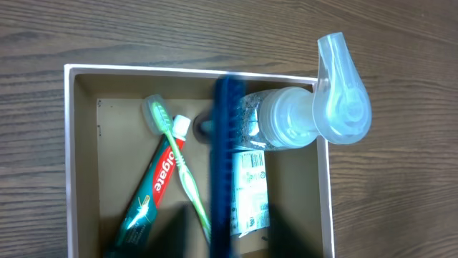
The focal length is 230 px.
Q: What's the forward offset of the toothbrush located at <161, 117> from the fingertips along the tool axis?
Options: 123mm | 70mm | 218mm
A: 123mm
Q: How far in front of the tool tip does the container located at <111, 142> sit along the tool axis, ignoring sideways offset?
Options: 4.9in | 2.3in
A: 4.9in
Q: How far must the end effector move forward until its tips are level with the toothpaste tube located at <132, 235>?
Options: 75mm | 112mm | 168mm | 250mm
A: 75mm
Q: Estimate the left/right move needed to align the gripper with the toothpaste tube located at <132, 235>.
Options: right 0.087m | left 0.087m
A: left 0.087m
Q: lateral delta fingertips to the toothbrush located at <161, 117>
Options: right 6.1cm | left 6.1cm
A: left 6.1cm
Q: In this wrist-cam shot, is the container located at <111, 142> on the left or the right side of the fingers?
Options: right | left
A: left
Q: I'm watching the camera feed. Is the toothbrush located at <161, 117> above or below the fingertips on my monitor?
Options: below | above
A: above
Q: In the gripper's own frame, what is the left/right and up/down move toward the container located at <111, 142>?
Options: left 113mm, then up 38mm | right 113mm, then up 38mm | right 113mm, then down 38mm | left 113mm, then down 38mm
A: left 113mm, then down 38mm
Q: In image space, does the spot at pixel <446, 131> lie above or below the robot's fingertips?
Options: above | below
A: above
